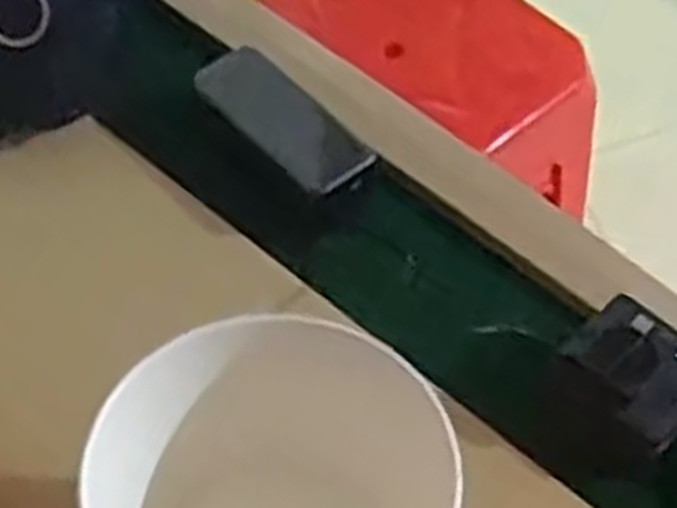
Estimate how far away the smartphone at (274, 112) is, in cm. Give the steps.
Edge pixels: (214, 59), (351, 181)
Physical span parallel to the image plane ≈ 11.7 cm
Span in the image = √((351 - 214)² + (181 - 59)²) = 183 px
Focal length ≈ 1150 px
Depth = focal length · physical span / span in the image = 1150 · 11.7 / 183 = 73.5 cm
